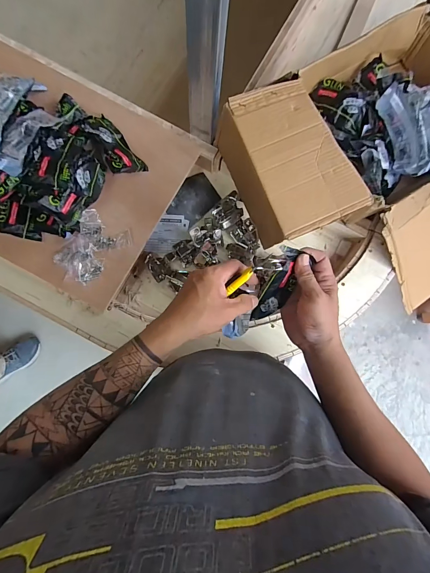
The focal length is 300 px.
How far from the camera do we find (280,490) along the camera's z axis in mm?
216

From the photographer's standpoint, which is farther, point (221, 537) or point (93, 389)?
point (93, 389)

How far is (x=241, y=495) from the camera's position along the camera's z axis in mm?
210

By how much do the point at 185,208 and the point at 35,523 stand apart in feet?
1.842

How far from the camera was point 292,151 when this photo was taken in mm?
504

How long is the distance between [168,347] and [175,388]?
0.181ft

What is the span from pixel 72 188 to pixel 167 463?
0.456 meters

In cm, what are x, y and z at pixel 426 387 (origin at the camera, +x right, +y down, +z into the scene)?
(100.1, 48.1, 142.2)

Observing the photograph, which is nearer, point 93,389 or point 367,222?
point 93,389

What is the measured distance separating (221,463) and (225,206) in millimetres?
496

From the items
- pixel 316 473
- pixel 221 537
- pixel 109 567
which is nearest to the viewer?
pixel 109 567

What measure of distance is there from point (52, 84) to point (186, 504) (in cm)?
76.1

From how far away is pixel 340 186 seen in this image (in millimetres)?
512

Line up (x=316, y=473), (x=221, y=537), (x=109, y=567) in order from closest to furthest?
(x=109, y=567), (x=221, y=537), (x=316, y=473)

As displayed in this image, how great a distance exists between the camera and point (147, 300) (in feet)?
2.013

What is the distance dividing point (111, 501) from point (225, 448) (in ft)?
0.315

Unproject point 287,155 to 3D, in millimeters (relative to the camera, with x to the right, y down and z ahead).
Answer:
(121, -221, 503)

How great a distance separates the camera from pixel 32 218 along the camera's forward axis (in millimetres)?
540

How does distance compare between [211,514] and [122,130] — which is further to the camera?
[122,130]

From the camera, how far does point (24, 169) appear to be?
0.485 m

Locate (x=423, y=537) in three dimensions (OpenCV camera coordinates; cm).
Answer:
(14.5, 17.4, 20.8)

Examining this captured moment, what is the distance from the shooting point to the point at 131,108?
0.624 m

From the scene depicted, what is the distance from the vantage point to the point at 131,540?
166 mm
